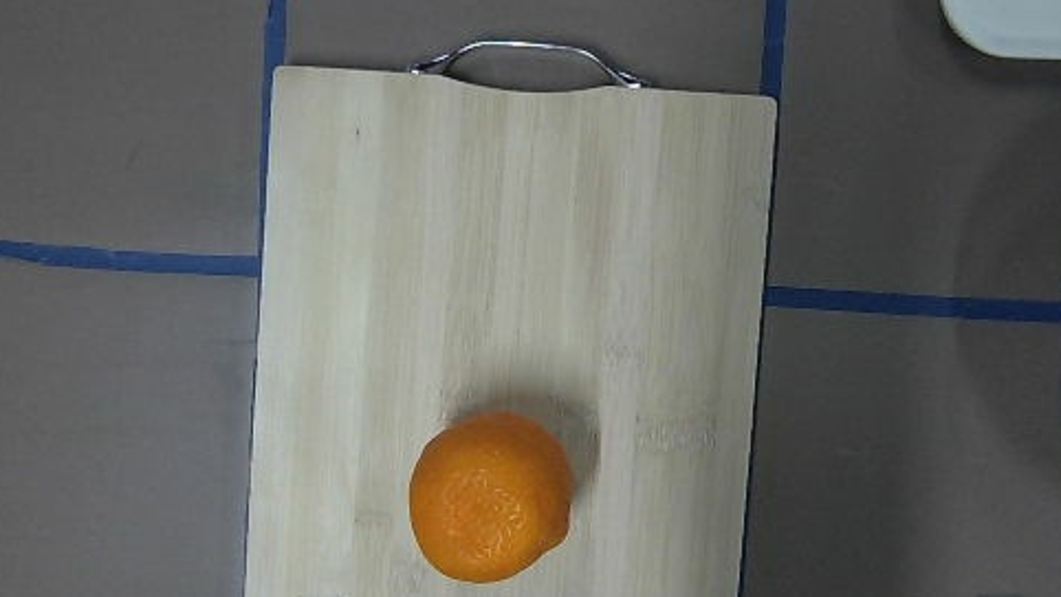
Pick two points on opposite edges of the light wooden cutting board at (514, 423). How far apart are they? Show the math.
Physical size: about 24.2 cm
Opposite edges: (255, 407), (750, 439)
Apparent size = sqrt((750 - 255)^2 + (439 - 407)^2) = 496 px
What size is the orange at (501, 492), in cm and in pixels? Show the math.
Physical size: about 7.3 cm
Opposite edges: (413, 522), (572, 470)
Apparent size = sqrt((572 - 413)^2 + (522 - 470)^2) = 167 px
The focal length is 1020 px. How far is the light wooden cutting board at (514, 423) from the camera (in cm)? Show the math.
Depth = focal length * physical size / apparent size = 1020 * 24.2 / 496 = 49.8 cm
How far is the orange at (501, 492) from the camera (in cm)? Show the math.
Depth = focal length * physical size / apparent size = 1020 * 7.3 / 167 = 44.6 cm
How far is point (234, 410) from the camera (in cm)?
51.1
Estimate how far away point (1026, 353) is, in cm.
48.9
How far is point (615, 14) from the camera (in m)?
0.49
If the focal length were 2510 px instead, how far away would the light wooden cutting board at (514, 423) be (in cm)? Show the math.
Depth = focal length * physical size / apparent size = 2510 * 24.2 / 496 = 122.5 cm
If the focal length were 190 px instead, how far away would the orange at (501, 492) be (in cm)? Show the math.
Depth = focal length * physical size / apparent size = 190 * 7.3 / 167 = 8.3 cm
